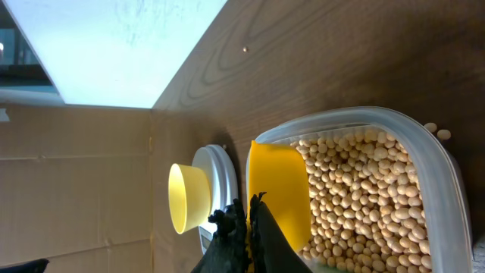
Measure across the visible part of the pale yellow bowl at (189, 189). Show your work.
Actual size ≈ 9.9 cm
Opposite edges: (188, 166), (191, 228)
Apparent size = √((191 - 188)² + (228 - 166)²) = 62 px
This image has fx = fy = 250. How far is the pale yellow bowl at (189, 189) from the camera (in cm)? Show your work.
Depth = focal length · actual size / apparent size = 250 · 9.9 / 62 = 39.9 cm
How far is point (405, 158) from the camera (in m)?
0.137
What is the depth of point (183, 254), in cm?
69.0
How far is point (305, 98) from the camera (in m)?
0.273
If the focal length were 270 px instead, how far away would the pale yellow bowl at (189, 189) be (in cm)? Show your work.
Depth = focal length · actual size / apparent size = 270 · 9.9 / 62 = 43.1 cm
